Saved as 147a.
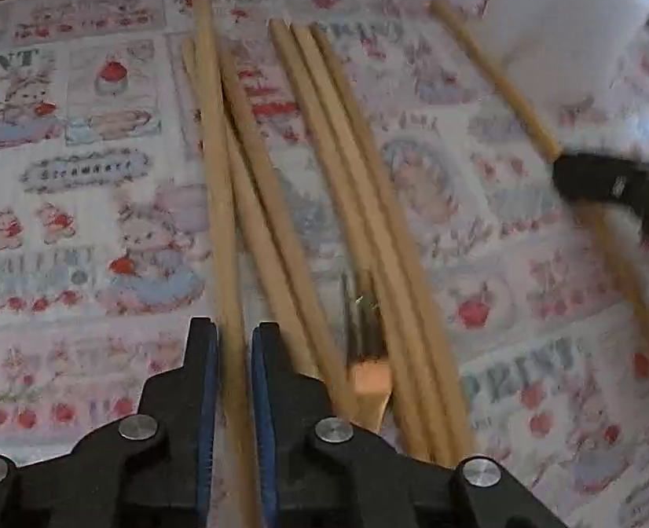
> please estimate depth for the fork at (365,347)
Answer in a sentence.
I'd say 139mm.
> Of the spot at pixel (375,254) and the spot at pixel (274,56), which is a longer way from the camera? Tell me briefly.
the spot at pixel (274,56)
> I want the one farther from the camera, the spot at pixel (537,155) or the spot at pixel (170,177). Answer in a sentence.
That would be the spot at pixel (537,155).
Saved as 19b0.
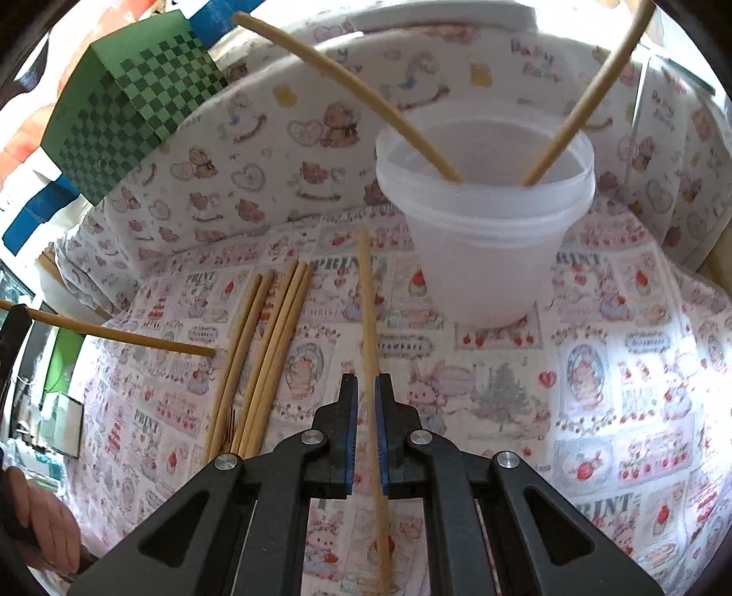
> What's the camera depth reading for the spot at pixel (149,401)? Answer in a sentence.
The depth is 208mm.
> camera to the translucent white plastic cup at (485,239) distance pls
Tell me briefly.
Estimated at 86mm.
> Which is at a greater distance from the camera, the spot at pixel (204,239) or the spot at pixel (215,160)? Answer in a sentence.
The more distant is the spot at pixel (204,239).
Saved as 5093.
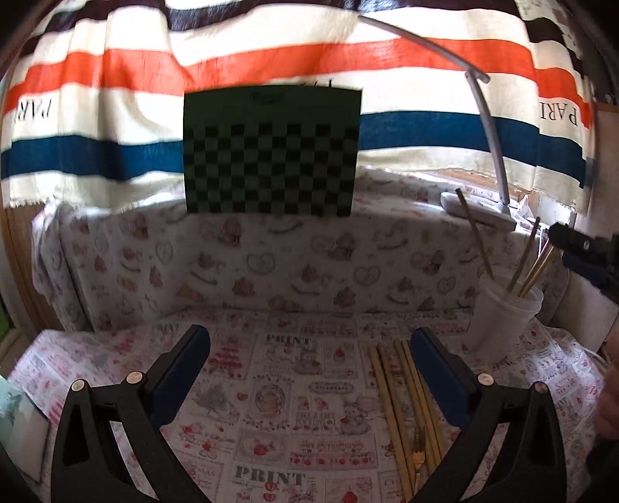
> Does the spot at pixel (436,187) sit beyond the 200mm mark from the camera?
Yes
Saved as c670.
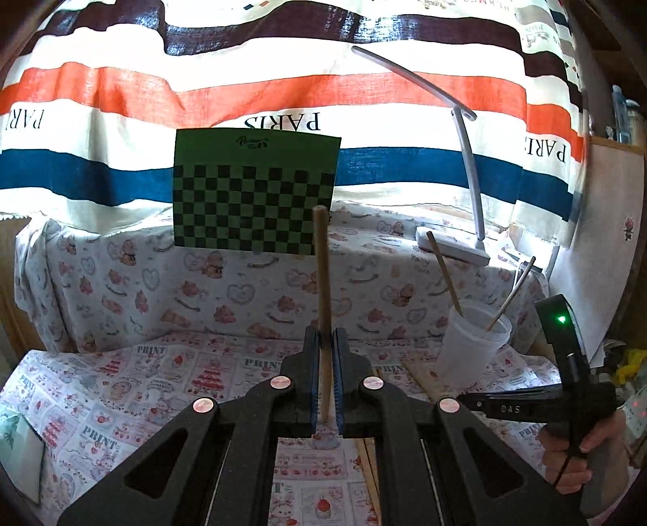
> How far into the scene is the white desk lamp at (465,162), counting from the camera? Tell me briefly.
329mm from the camera.
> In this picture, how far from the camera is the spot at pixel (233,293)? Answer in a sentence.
It's roughly 311mm from the lens.
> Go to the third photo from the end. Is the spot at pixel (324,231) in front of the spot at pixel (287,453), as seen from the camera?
No
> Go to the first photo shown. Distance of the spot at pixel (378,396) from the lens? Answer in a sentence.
It's about 131mm away.
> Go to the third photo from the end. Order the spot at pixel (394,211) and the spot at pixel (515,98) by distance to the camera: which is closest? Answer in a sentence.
It's the spot at pixel (515,98).
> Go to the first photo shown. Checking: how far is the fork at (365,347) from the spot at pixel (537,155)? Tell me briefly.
About 128mm, straight-line.
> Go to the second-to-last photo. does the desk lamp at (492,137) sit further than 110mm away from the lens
Yes
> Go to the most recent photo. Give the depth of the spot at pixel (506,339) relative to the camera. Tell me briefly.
About 252mm.
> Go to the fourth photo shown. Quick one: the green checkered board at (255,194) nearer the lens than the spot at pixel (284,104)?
Yes
